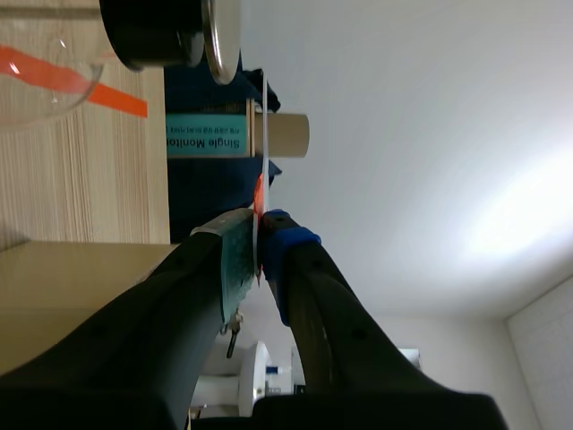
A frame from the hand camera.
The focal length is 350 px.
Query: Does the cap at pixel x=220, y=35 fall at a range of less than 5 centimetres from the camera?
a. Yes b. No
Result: b.
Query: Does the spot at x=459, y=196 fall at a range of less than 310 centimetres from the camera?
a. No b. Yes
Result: b.
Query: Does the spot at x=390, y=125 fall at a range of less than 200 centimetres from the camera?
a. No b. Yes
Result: b.
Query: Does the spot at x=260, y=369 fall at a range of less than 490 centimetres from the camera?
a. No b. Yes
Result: b.
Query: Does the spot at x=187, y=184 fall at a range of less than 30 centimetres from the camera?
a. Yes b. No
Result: b.
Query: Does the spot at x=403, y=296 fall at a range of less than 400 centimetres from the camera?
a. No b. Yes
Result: b.
